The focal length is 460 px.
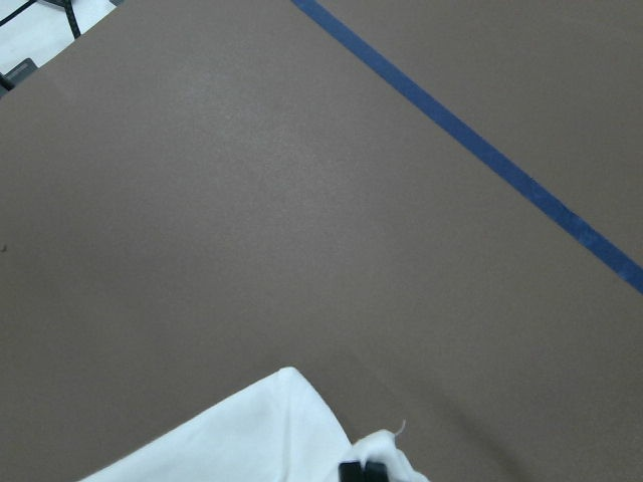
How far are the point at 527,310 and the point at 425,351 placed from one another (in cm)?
5.1

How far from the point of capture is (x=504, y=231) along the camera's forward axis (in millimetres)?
226

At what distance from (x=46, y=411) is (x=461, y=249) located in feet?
0.702

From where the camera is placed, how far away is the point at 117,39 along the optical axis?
27.9cm

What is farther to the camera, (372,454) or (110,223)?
(110,223)

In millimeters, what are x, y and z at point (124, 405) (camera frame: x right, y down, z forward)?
(-94, 78, 219)

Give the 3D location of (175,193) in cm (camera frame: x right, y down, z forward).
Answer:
(-7.9, -2.5, 24.8)

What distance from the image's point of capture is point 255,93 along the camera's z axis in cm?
26.0

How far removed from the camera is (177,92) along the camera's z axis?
0.869ft

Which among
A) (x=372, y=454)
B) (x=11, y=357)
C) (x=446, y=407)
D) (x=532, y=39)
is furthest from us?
(x=532, y=39)

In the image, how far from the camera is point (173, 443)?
211mm

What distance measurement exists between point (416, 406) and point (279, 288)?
83 mm

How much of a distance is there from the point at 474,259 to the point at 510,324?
0.112 feet

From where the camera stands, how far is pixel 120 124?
26.3 cm

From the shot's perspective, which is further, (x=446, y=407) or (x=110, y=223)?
(x=110, y=223)

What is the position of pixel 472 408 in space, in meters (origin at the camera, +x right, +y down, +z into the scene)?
(0.066, 0.075, 0.206)

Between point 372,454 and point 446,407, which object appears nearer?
point 372,454

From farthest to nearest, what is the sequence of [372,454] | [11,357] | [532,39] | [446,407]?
[532,39], [11,357], [446,407], [372,454]

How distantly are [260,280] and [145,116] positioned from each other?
11.8 centimetres

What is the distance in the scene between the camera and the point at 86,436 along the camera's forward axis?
0.217m

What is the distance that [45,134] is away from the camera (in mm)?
265

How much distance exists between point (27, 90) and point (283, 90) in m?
0.154

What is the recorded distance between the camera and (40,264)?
243mm
